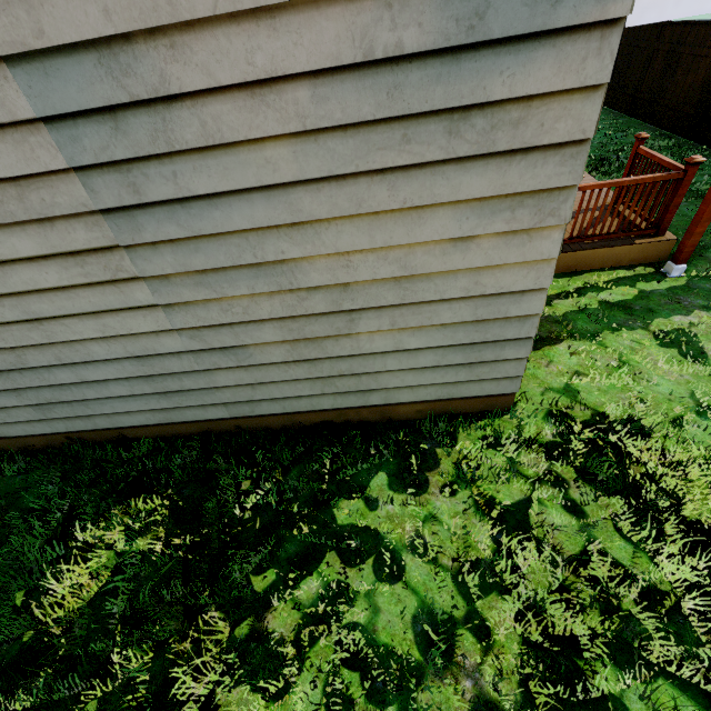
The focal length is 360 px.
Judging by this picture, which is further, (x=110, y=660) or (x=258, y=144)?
(x=110, y=660)

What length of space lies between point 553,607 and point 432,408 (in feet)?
6.08

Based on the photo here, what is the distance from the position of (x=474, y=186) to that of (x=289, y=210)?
3.82 ft

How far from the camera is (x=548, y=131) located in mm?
1978

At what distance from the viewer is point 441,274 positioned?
8.61 feet

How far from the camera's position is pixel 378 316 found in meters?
2.88

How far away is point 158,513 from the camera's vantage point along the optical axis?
11.6 ft

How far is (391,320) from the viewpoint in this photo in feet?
9.55

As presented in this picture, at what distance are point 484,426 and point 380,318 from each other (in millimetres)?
1757

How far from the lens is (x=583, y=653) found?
241 cm

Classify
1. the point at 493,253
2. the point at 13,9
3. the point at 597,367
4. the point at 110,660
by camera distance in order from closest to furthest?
the point at 13,9, the point at 493,253, the point at 110,660, the point at 597,367

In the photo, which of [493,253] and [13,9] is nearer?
[13,9]

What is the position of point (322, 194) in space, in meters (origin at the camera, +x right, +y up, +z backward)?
(-0.20, 1.00, -2.21)

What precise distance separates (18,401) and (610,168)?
36.3ft

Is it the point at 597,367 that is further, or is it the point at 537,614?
the point at 597,367

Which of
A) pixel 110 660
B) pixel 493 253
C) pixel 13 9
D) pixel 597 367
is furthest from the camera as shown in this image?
pixel 597 367

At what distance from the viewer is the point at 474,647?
2508 millimetres

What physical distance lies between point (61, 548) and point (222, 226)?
3.42 meters

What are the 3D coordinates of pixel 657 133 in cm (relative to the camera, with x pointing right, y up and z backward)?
(760, 558, -895)

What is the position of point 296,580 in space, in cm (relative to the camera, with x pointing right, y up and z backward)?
(-49, -187, -295)

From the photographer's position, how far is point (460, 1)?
1.62 metres

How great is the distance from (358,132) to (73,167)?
169 centimetres

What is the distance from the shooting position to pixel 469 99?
1.87 metres
